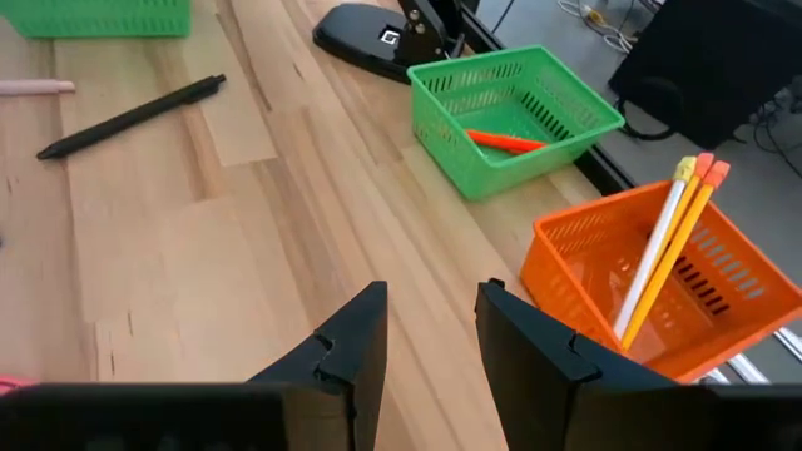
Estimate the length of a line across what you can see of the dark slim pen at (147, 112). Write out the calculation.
Real span ~ 14.4 cm
Edges: (38, 159), (225, 80)
Span in pixels = sqrt((225 - 38)**2 + (159 - 80)**2) = 203 px
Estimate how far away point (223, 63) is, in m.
0.364
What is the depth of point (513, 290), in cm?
28.5
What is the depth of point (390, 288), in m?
0.268
